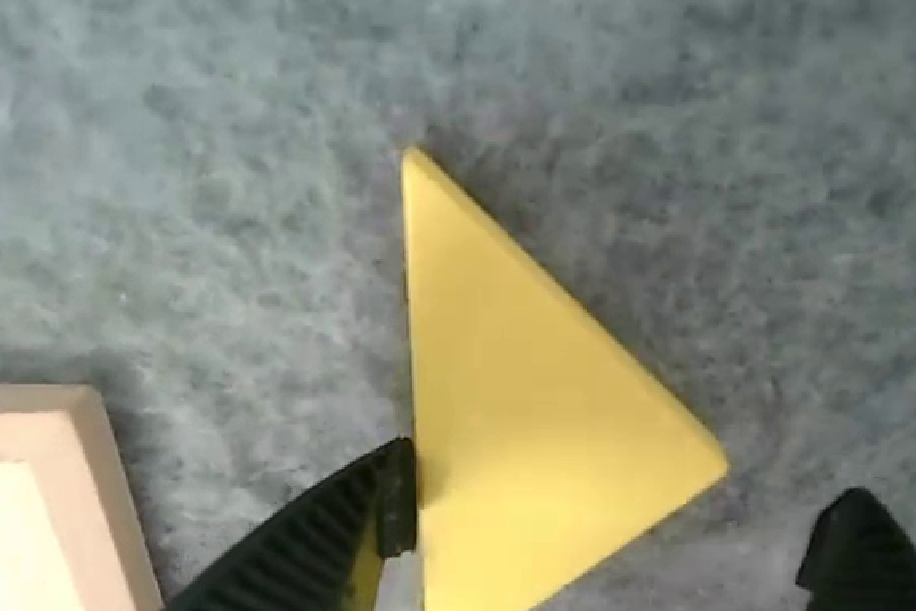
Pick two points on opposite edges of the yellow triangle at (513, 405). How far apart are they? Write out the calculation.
Real size ≈ 4.0 cm
Edge pixels: (415, 410), (675, 398)
Size in pixels = √((675 - 415)² + (410 - 398)²) = 260 px
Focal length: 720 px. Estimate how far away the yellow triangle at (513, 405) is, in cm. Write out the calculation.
Depth = focal length × real size / size in pixels = 720 × 4.0 / 260 = 11.1 cm
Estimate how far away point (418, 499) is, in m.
0.119
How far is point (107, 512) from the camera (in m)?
0.120
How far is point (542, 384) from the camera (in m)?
0.107
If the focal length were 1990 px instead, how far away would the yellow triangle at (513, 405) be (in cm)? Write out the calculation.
Depth = focal length × real size / size in pixels = 1990 × 4.0 / 260 = 30.6 cm
